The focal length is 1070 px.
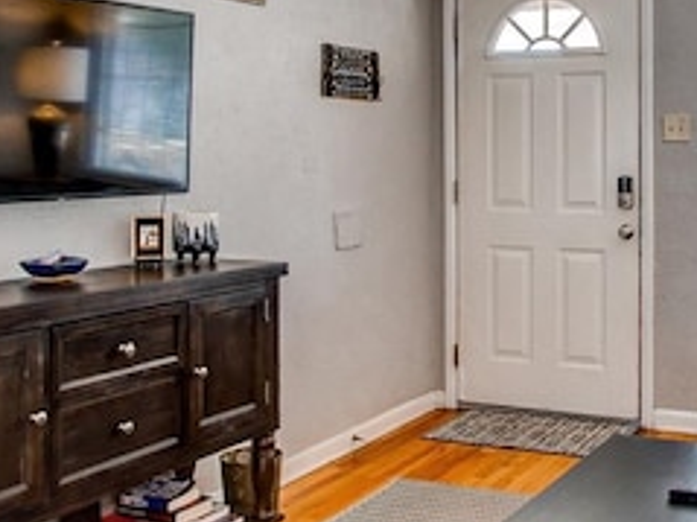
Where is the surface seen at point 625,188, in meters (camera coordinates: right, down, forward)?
(1.24, -0.32, 4.64)

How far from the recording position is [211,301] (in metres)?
3.25

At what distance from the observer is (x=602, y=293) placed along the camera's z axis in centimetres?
477

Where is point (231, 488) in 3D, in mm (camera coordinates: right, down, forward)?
(-345, 699, 3577)

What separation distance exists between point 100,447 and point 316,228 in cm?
161

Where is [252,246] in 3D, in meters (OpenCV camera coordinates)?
(-0.34, -0.06, 4.01)

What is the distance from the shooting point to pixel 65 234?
329cm

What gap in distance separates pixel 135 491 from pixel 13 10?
1.44 m

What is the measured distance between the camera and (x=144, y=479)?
120 inches

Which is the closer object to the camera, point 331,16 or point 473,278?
point 331,16

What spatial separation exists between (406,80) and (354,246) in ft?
2.84

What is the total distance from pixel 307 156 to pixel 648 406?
1883 millimetres

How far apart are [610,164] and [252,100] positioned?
1.69 meters

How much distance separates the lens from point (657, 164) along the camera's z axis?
179 inches

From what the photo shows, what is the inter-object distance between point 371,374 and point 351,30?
4.85 feet

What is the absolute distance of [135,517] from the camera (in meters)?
3.33

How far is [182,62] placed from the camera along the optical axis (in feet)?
11.3

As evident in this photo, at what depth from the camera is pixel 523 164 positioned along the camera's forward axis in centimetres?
491

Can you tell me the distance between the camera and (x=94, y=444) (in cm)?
291
